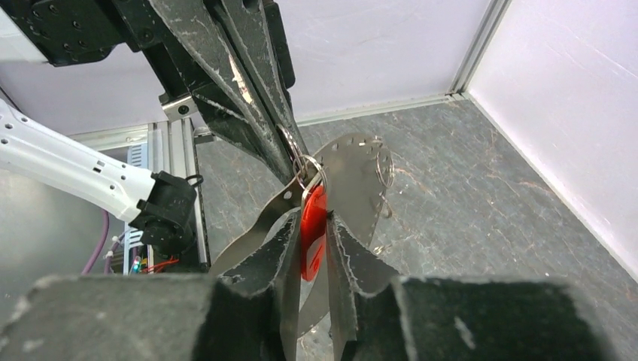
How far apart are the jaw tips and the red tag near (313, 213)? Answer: 0.018 metres
